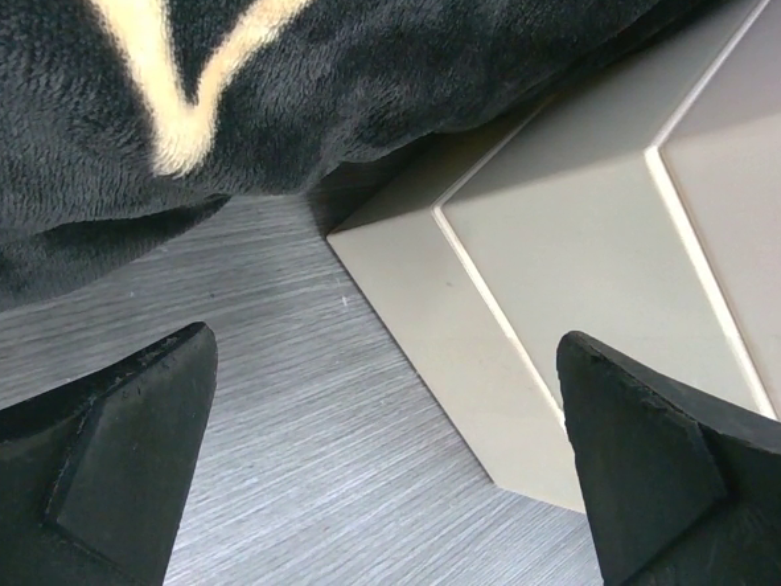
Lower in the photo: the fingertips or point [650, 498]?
Point [650, 498]
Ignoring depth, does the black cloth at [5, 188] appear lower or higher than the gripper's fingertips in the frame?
Higher
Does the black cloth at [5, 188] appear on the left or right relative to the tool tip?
Left
